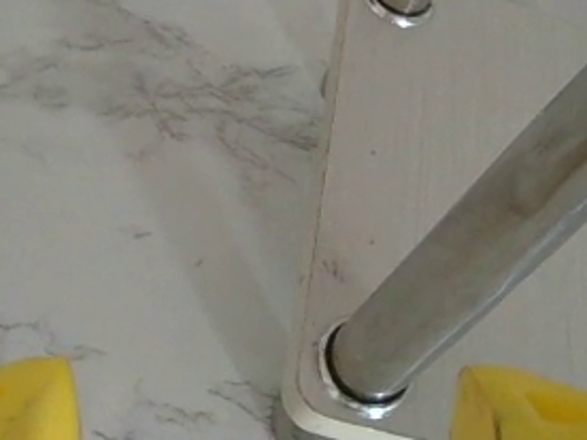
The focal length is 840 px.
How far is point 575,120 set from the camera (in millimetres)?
144

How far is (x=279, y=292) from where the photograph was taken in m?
0.33

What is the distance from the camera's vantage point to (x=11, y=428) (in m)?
0.07

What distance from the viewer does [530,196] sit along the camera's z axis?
0.520 ft

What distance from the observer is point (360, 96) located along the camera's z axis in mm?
306

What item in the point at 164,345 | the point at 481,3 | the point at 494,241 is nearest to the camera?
the point at 494,241

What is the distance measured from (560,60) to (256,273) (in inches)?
6.11

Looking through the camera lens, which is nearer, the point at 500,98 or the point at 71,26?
the point at 500,98

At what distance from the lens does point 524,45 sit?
348 millimetres

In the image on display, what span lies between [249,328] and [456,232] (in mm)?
152

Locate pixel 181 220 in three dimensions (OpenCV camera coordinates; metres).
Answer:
(-0.045, 0.000, 0.334)

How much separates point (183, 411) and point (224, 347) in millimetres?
29

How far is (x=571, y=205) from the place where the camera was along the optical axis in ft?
0.50

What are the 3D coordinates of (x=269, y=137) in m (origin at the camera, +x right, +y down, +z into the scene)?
(-0.011, -0.037, 0.368)

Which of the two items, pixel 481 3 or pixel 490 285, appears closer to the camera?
pixel 490 285

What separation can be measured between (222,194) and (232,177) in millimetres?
10

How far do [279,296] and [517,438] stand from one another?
0.843 ft

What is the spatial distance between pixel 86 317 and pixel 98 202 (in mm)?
48

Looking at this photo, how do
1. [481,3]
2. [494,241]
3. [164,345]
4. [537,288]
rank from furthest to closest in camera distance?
1. [481,3]
2. [164,345]
3. [537,288]
4. [494,241]

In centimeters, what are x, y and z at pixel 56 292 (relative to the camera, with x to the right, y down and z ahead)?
(-8.7, 2.6, 30.4)

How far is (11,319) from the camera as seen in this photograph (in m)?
0.29

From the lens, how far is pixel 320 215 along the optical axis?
27.6 cm

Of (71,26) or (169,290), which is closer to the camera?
(169,290)
